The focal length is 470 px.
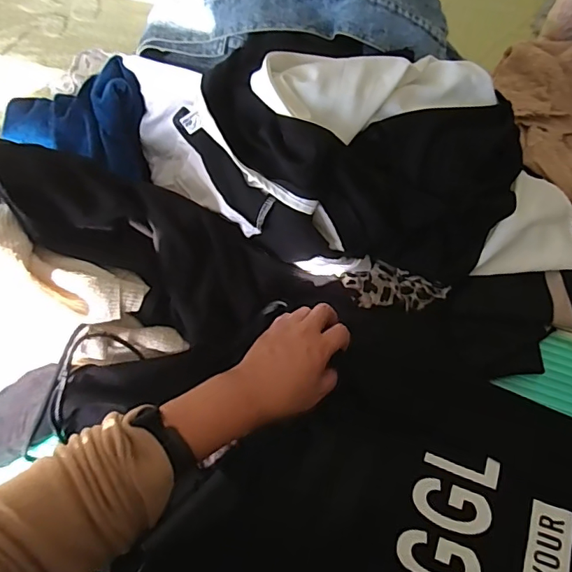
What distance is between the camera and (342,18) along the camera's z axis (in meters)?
0.49

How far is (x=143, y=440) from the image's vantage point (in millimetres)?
381

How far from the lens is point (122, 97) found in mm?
555

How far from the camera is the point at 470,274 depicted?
0.52m

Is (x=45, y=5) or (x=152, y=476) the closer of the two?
(x=152, y=476)

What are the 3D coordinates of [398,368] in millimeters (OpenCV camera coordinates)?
(128, 91, 527)

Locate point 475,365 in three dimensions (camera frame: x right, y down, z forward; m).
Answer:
(0.215, 0.089, 0.519)

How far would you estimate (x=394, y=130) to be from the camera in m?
0.46

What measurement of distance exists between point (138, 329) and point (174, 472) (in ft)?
0.47

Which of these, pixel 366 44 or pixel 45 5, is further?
pixel 45 5

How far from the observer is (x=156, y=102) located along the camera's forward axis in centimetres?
56.7

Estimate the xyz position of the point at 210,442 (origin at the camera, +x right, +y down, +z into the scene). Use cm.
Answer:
(-5.6, 12.2, 41.1)

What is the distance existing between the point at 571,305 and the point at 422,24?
0.39 metres

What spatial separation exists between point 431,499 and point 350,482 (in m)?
0.08

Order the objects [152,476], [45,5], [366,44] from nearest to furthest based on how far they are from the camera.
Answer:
[152,476] → [366,44] → [45,5]

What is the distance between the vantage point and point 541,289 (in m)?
0.54

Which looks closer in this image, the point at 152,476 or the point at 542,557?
the point at 152,476

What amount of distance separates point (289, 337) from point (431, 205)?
0.20m

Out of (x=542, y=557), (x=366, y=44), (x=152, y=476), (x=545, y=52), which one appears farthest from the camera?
(x=545, y=52)

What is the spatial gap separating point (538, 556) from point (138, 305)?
439 mm

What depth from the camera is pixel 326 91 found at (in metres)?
0.44

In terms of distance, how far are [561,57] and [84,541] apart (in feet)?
2.78

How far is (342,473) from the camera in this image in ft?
1.65
